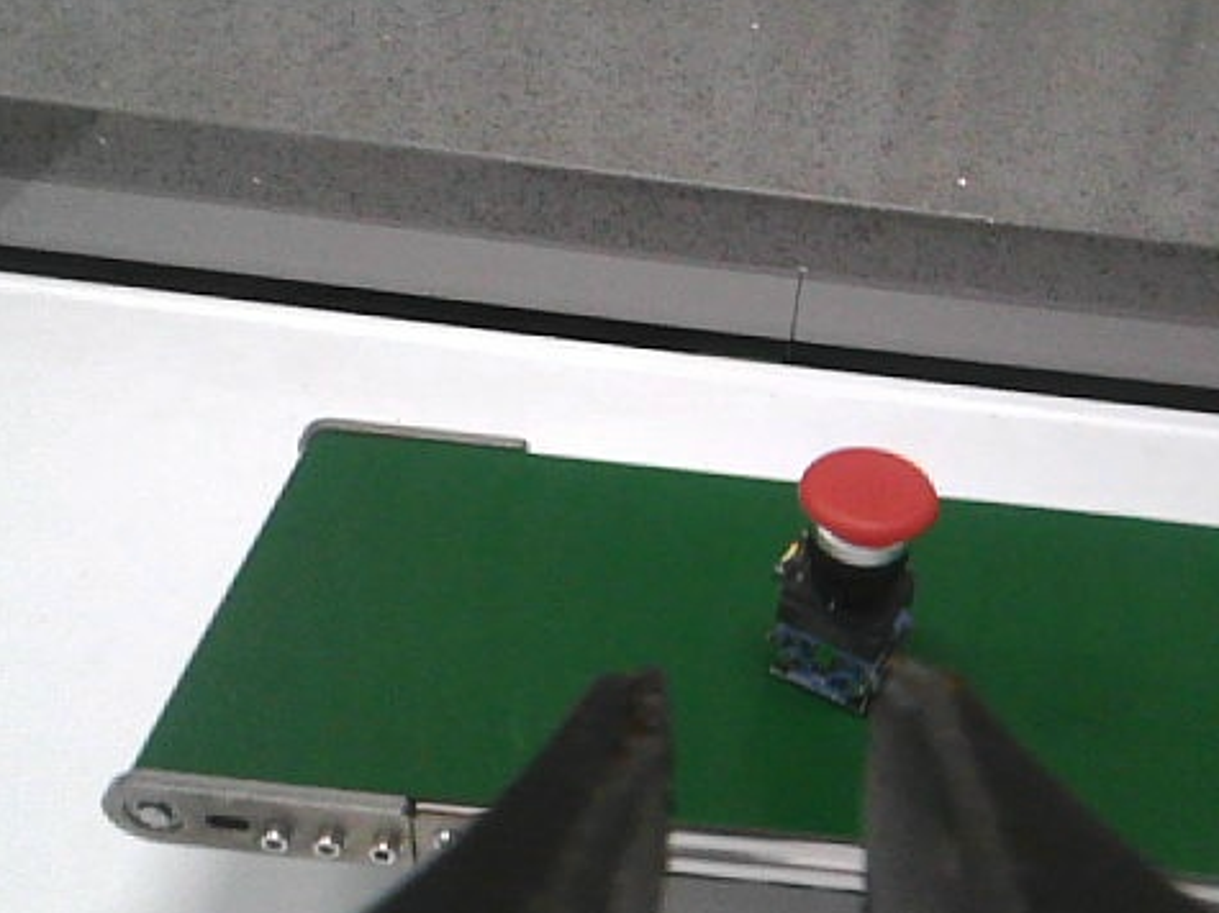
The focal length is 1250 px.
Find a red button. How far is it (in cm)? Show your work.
Pixel: (868, 496)
Edge pixels: (801, 498), (937, 498)
Span in pixels = 937 - 801 = 136 px
True span ≈ 3.7 cm
Depth = focal length * true span / span in pixels = 1250 * 3.7 / 136 = 34.0 cm
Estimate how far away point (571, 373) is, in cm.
59.9
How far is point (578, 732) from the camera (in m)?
0.105
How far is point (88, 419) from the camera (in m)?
0.540
